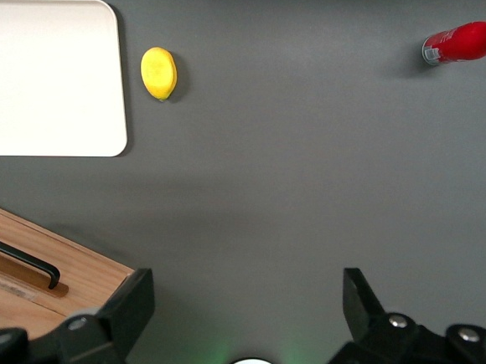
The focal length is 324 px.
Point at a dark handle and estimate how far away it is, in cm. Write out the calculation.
Location: (33, 262)
Endpoints: (2, 242), (58, 282)
Size in pixels = √((58 - 2)² + (282 - 242)²) = 69 px
Real size ≈ 10.9 cm
Distance from the camera = focal length × real size / size in pixels = 324 × 10.9 / 69 = 51.2 cm
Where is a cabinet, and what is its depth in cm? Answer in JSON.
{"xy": [69, 277], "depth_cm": 56.0}
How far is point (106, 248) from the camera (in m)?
0.648
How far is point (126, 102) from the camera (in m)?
0.585
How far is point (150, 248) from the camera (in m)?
0.648
